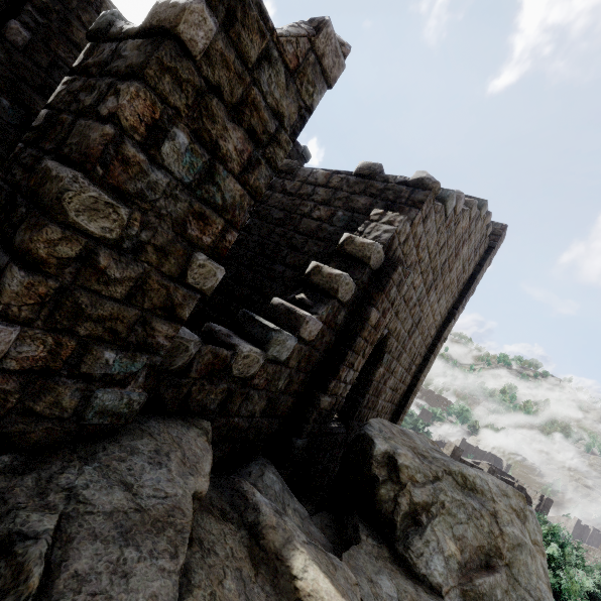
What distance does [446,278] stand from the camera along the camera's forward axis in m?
11.9

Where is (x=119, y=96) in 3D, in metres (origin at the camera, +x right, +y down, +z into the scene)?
(-1.13, -1.28, 2.04)

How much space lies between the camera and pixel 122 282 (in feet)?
7.69

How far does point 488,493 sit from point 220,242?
8.40 meters

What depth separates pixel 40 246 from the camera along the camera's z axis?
1.89 meters

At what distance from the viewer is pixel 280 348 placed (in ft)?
16.1

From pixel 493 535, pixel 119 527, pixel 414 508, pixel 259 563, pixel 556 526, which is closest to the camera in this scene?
pixel 119 527

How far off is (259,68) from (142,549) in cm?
346

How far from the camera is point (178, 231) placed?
2.53 meters

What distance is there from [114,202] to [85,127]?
0.53 metres

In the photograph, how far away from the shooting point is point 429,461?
276 inches

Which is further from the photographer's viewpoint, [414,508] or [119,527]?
[414,508]

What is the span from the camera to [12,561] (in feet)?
5.12

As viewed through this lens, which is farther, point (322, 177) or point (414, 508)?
point (322, 177)

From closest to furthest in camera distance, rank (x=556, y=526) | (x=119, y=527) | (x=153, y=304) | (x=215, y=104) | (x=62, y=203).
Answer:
(x=62, y=203), (x=119, y=527), (x=215, y=104), (x=153, y=304), (x=556, y=526)

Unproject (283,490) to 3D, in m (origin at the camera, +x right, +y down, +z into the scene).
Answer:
(-0.27, 3.09, 5.17)

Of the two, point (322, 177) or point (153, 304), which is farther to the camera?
point (322, 177)

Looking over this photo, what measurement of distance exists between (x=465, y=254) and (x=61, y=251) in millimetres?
13297

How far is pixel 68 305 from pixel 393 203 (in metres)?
6.91

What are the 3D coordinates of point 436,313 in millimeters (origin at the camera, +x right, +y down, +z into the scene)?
(5466, 516, 13024)

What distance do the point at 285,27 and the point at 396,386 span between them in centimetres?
1225

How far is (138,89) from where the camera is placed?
2.00 meters

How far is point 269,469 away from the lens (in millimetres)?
5293
